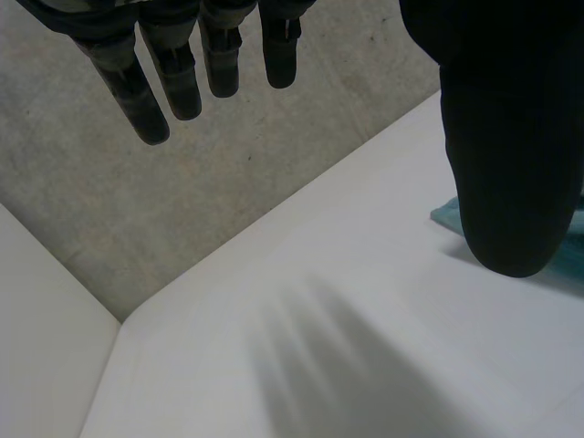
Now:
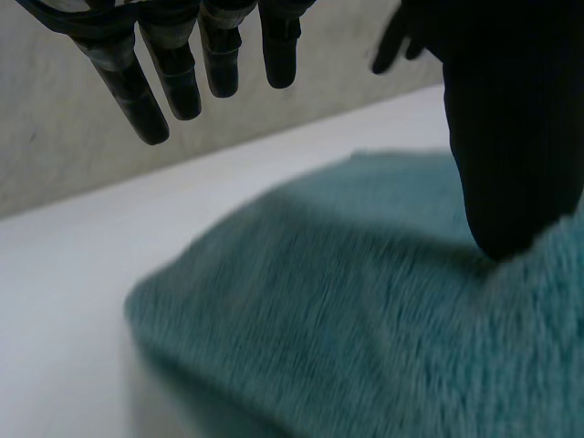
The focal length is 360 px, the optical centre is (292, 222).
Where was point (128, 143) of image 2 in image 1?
[315, 142]
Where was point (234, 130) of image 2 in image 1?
[397, 101]
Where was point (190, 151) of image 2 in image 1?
[364, 133]
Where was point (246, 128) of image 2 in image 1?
[407, 96]
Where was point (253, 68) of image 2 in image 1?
[401, 38]
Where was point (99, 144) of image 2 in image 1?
[295, 149]
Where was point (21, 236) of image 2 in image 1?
[273, 233]
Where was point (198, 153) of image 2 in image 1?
[371, 133]
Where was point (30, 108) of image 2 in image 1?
[244, 135]
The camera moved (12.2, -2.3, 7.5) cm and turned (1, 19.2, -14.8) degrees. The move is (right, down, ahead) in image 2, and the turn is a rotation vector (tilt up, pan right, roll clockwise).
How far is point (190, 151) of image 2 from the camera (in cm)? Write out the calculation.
In image 1: (364, 133)
Lens distortion: small
With the camera's turn undone = (364, 133) rotated by (-1, -19.2, 14.8) degrees = (263, 147)
Shift in x = 263 − 190 = 73 px
Pixels from centre = 263 − 292 = -29 px
Depth = (focal length × move right − pixels from centre × move ahead) / shift = (360 × 12.2 − (-29) × 7.5) / 73 = (4392 − (-217.5)) / 73 = 4609.5 / 73 = 63.1 cm
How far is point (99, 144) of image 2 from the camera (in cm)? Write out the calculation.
In image 1: (295, 149)
Lens distortion: small
With the camera's turn undone = (295, 149) rotated by (-1, -19.2, 14.8) degrees = (191, 140)
Shift in x = 191 − 99 = 92 px
Pixels from centre = 191 − 292 = -101 px
Depth = (focal length × move right − pixels from centre × move ahead) / shift = (360 × 12.2 − (-101) × 7.5) / 92 = (4392 − (-757.5)) / 92 = 5149.5 / 92 = 56.0 cm
